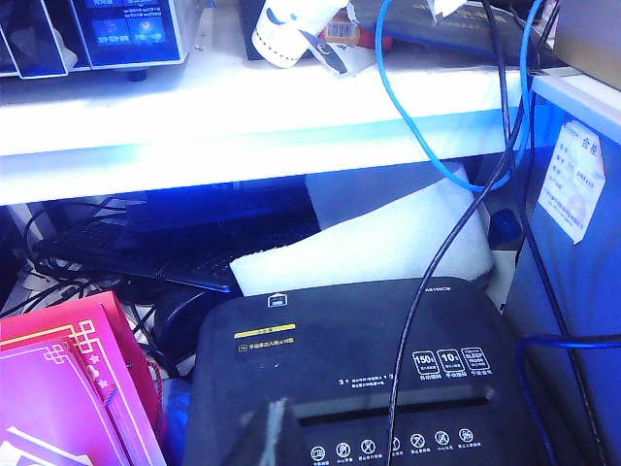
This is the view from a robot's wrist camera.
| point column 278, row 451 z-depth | 7.9 centimetres. |
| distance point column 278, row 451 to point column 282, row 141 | 36.8 centimetres. |
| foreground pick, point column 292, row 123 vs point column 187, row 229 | Point column 292, row 123. |
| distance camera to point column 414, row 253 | 48.7 centimetres. |
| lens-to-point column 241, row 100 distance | 40.5 centimetres. |
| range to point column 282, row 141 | 42.4 centimetres. |
